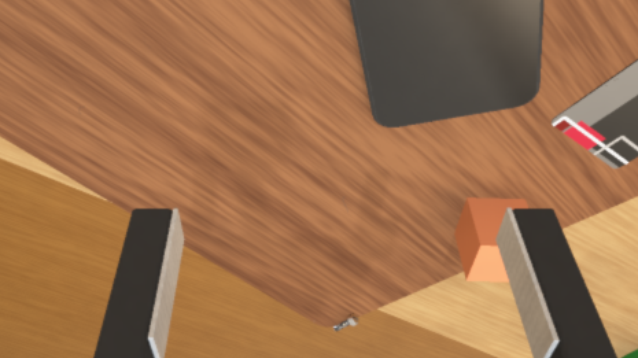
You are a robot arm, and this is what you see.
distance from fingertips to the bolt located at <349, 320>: 28.5cm.
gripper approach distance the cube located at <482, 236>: 10.1cm.
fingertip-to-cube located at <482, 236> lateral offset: 8.8cm to the right.
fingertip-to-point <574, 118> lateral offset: 12.4cm to the right.
